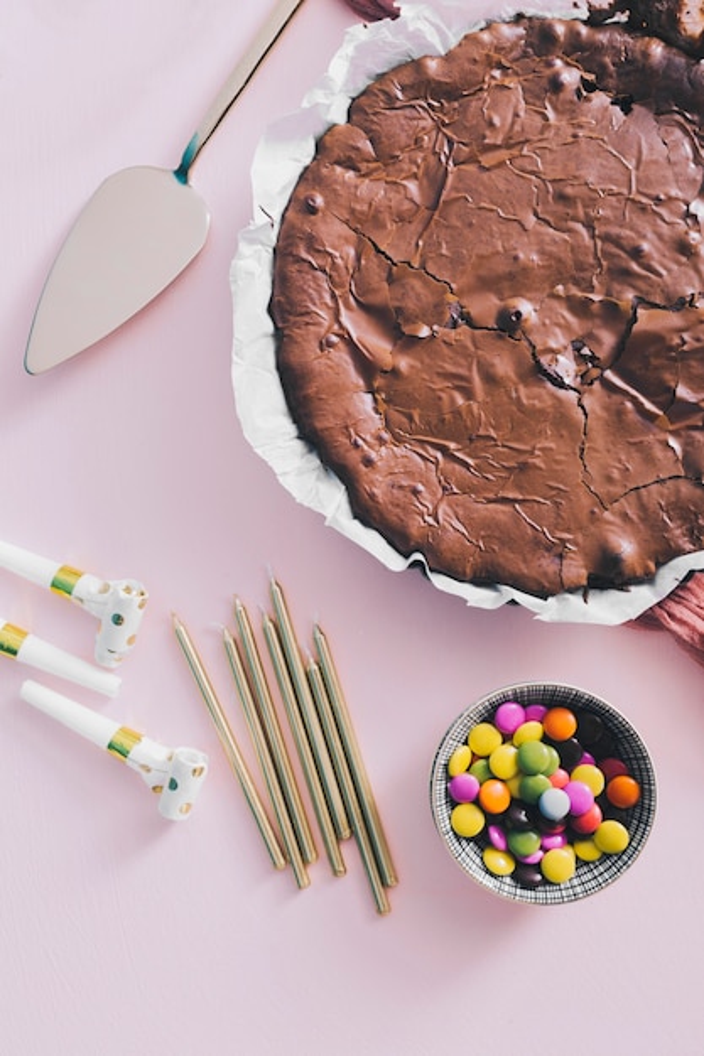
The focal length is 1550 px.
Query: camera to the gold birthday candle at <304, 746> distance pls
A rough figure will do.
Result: Around 0.64 metres.
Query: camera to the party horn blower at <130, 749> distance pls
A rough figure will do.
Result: Around 0.64 metres.
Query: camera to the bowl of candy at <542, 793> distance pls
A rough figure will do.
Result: Around 0.61 metres.
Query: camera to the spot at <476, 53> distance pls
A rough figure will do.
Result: Around 0.60 metres.
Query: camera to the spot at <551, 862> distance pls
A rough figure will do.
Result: Around 0.61 metres.
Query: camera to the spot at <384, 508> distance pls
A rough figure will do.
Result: Around 0.59 metres.
